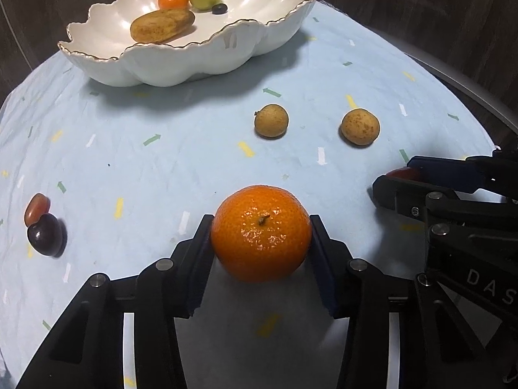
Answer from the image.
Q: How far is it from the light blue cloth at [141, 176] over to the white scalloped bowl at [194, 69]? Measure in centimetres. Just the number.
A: 8.6
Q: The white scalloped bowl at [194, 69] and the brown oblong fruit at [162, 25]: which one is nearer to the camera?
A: white scalloped bowl
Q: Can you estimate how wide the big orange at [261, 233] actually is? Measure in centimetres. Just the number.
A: 4.4
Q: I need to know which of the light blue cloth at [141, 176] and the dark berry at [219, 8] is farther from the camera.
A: dark berry
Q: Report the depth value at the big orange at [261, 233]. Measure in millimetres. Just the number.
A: 90
